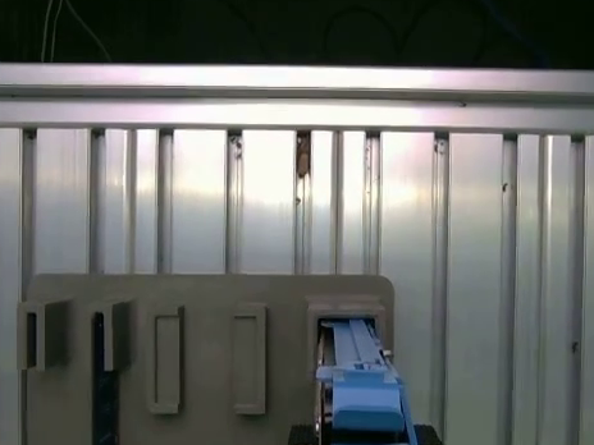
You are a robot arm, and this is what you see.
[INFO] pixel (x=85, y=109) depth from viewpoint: 0.31 m
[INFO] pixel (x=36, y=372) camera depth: 0.29 m
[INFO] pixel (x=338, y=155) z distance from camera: 0.30 m
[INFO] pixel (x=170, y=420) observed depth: 0.29 m
